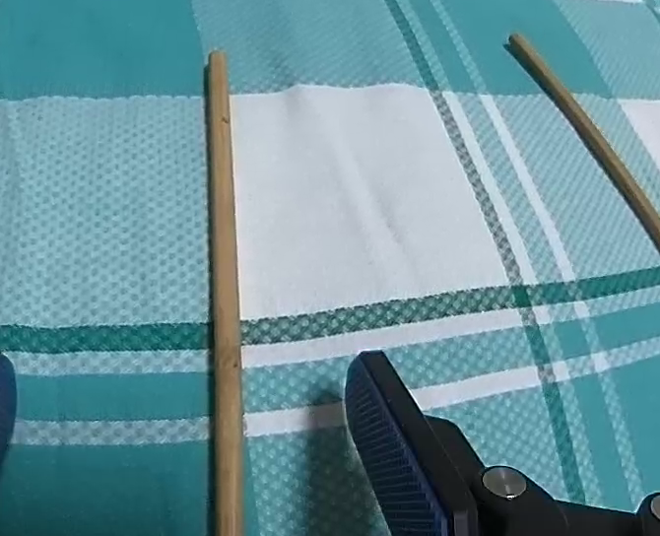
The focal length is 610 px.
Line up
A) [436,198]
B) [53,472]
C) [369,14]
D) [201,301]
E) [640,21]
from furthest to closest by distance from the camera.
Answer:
[640,21] > [369,14] > [436,198] > [201,301] > [53,472]

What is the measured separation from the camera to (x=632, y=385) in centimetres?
15.7

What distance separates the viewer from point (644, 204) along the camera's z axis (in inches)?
7.67

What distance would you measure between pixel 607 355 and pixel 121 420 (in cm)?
12.9

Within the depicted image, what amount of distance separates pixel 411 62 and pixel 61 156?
12.1 cm

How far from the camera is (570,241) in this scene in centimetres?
17.8

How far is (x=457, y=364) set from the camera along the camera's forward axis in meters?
0.147

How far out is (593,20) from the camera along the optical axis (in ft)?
0.831

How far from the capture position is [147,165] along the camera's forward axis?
15.6 cm

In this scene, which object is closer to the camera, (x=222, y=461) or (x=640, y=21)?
(x=222, y=461)

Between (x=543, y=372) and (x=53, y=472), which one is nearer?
(x=53, y=472)

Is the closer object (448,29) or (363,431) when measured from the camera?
(363,431)

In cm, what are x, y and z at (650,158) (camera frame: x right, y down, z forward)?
(12.7, -3.7, 21.1)

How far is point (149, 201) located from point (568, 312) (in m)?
0.119

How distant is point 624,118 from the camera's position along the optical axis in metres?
0.219

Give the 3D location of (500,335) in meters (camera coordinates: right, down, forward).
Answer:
(0.045, 0.018, 0.154)

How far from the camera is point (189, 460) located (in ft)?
0.398

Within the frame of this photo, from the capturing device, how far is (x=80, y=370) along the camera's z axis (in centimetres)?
12.4

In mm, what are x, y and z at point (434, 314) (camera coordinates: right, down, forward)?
(27, 12, 152)

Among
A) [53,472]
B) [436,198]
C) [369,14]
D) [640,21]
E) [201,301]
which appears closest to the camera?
[53,472]

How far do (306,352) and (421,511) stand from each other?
0.195ft

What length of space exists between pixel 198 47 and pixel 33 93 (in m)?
0.055

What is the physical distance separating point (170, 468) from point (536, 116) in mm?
165
